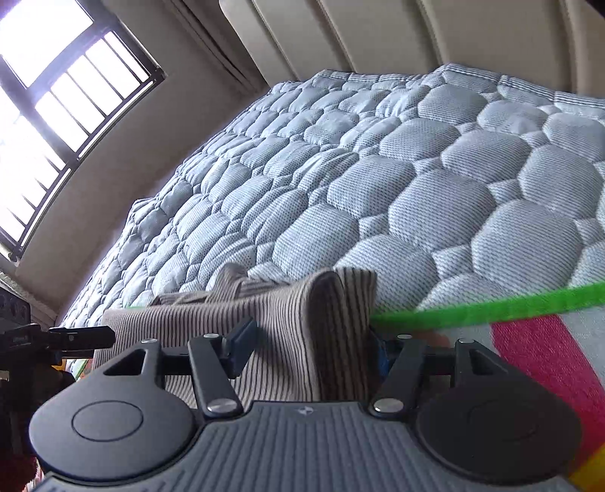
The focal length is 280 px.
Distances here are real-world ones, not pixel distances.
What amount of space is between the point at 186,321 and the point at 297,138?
29.2 centimetres

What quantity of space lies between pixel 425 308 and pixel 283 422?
0.390 feet

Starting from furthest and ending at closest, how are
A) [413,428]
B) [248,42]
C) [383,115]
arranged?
1. [248,42]
2. [383,115]
3. [413,428]

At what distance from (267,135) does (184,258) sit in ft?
0.779

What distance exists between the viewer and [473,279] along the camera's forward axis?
0.468ft

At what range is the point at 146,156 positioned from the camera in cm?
125.3

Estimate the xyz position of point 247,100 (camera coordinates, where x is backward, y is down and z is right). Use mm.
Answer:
(-1269, -794, -297)

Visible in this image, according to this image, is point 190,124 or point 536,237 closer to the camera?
point 536,237

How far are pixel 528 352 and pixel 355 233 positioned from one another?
0.149m

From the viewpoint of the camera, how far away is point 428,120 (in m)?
0.242

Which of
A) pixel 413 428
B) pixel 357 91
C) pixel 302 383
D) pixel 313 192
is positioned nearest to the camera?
pixel 413 428

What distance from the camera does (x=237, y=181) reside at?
1.195ft

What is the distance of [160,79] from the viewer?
45.33 inches

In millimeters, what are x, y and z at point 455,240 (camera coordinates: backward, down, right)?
(-164, -9, 97)

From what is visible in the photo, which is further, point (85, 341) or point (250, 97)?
point (250, 97)

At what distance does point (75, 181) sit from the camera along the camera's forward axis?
1.079 metres

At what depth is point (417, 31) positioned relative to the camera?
26.9 centimetres

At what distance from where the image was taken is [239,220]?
0.995 feet

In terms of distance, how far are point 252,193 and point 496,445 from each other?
0.318 m

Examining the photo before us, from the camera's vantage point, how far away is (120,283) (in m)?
0.417

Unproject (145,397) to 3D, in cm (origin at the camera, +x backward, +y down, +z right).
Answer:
(-5.4, 3.4, -3.9)

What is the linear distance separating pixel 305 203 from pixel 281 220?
0.028 meters

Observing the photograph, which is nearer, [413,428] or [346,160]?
[413,428]
